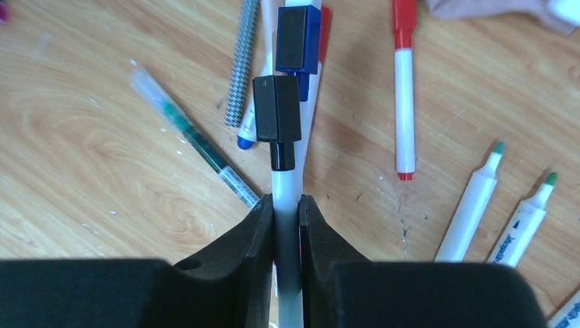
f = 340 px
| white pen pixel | (283, 177) |
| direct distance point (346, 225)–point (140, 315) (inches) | 7 |
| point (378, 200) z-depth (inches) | 8 |
